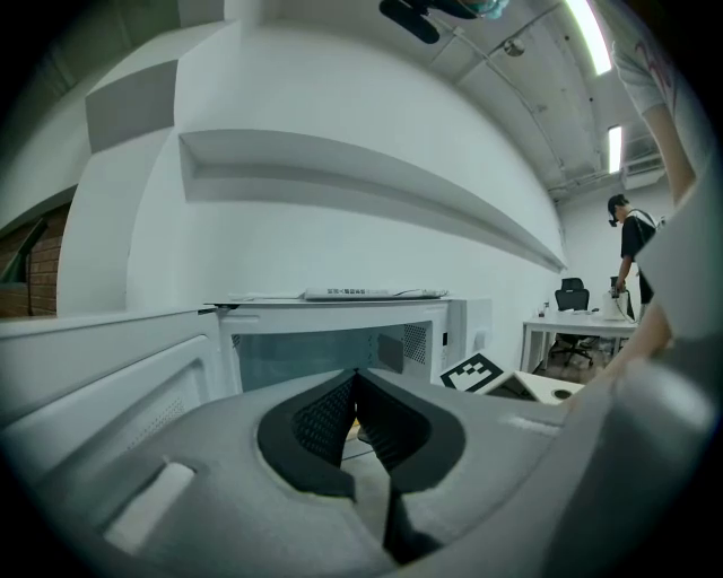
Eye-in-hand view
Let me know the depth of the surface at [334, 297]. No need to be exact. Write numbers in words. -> eight inches
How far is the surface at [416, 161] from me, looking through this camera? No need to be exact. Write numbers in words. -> twenty inches
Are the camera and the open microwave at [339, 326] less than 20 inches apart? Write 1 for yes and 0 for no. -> 1
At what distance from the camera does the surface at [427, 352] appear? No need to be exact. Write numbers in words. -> eleven inches
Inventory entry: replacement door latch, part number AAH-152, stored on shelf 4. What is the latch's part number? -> The latch's part number is AAH-152.
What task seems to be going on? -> Using a gripper at a microwave
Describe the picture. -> A gripper with dark textured fingers is in front of an open white microwave against a white wall, with a person standing near a table and office chair in the background.
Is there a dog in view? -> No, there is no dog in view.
